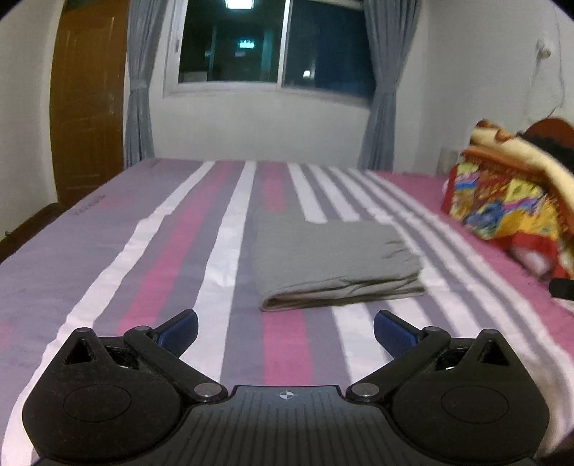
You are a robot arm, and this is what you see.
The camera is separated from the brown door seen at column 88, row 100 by 142.2 centimetres.
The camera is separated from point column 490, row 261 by 58.6 centimetres.
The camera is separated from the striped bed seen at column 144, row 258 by 46.5 centimetres.
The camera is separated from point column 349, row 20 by 156.1 centimetres.
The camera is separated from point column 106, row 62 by 131.4 centimetres.
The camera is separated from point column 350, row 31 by 161.0 centimetres.
